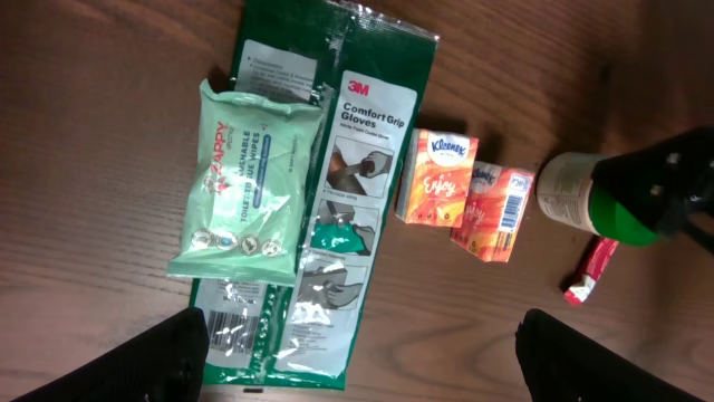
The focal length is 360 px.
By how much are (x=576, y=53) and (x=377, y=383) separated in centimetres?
35.6

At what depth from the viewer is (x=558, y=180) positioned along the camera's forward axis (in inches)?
12.58

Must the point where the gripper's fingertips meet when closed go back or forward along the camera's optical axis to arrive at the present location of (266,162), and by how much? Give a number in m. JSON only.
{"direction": "forward", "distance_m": 0.139}

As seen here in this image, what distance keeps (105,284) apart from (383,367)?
241 mm

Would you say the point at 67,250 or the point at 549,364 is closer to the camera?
the point at 549,364

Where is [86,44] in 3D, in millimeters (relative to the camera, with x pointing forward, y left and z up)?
(223, 170, 98)

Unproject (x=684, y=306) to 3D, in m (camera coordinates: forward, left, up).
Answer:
(0.450, -0.407, -0.132)

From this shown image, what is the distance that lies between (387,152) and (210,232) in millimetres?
138

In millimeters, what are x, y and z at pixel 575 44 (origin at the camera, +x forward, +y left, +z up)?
(323, -193, 142)

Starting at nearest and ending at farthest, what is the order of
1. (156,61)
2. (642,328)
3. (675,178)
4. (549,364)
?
1. (549,364)
2. (675,178)
3. (156,61)
4. (642,328)

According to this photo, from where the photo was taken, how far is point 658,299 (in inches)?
17.08

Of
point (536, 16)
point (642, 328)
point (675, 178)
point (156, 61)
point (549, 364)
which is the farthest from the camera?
point (642, 328)

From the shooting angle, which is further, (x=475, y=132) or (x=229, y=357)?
(x=475, y=132)

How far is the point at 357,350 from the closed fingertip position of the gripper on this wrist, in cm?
25.3

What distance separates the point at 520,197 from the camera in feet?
0.91

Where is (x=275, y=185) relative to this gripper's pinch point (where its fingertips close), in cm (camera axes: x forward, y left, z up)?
(14.5, 5.6, 4.4)

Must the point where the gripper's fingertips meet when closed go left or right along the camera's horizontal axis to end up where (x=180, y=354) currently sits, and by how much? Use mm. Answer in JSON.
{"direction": "left", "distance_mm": 42}

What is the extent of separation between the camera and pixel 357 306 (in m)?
0.30

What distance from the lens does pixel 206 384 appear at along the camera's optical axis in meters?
0.28

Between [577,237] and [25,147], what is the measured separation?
18.33 inches

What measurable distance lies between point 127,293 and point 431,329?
0.26m

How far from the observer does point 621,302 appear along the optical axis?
41.6cm

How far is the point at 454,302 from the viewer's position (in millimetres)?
346

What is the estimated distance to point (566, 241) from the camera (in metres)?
0.37

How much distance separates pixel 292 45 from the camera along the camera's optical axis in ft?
0.81

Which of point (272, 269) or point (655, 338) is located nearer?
point (272, 269)

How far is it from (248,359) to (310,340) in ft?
0.16
